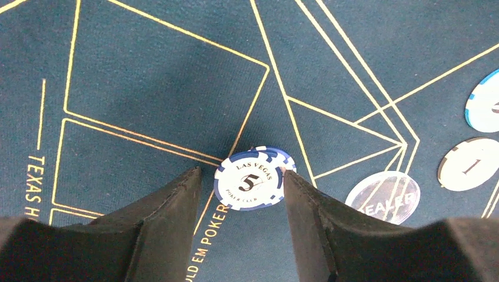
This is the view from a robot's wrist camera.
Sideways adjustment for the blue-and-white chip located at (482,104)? Right by 13.9 centimetres.
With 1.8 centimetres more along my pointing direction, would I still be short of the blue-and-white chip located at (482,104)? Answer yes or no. Yes.
